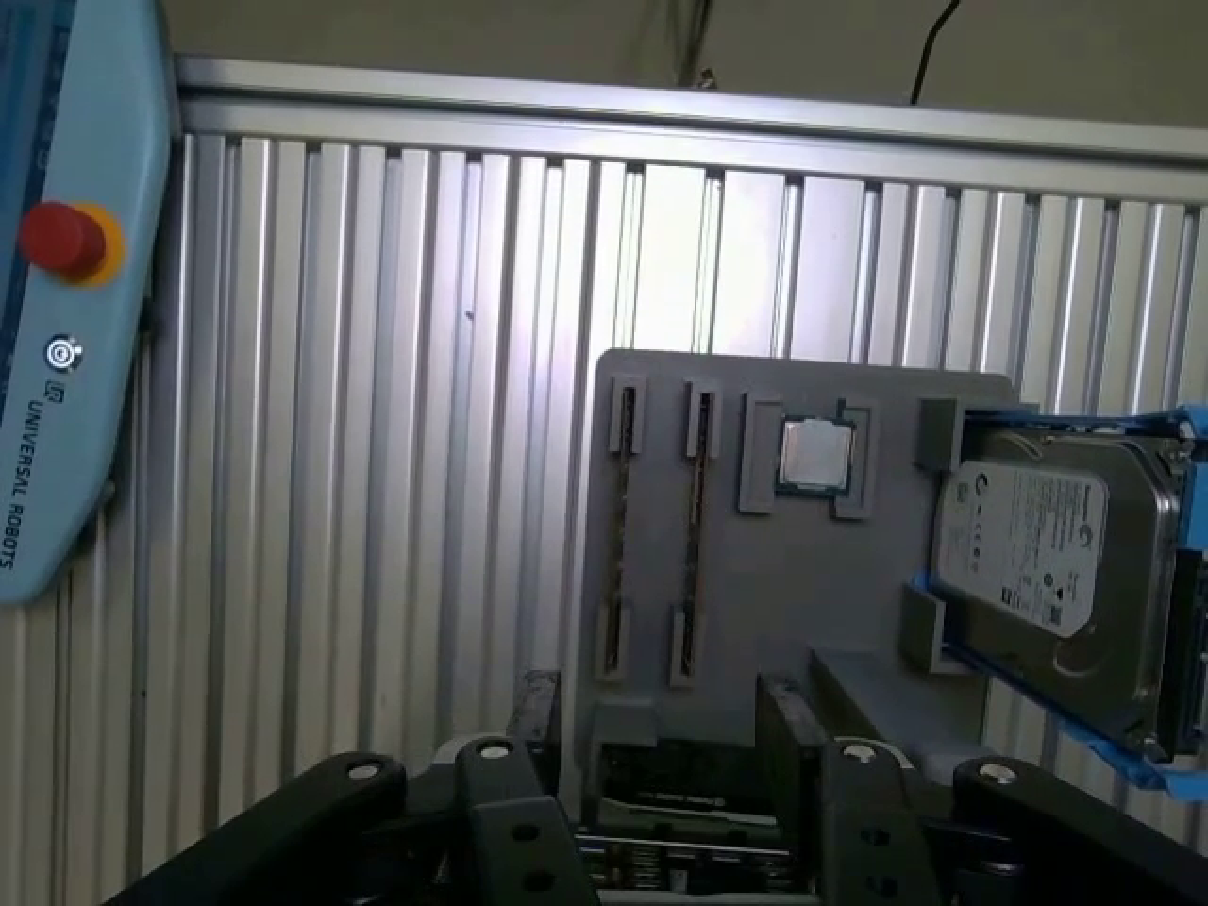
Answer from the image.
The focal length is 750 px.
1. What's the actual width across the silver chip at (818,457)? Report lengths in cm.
Approximately 3.4cm.
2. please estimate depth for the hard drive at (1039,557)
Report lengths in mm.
Approximately 282mm.
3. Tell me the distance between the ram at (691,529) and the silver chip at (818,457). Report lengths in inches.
Approximately 2.7in.
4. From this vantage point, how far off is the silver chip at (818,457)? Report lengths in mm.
Approximately 355mm.
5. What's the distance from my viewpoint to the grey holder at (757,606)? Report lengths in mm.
Approximately 372mm.
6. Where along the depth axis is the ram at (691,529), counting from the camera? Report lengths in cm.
Approximately 36.7cm.
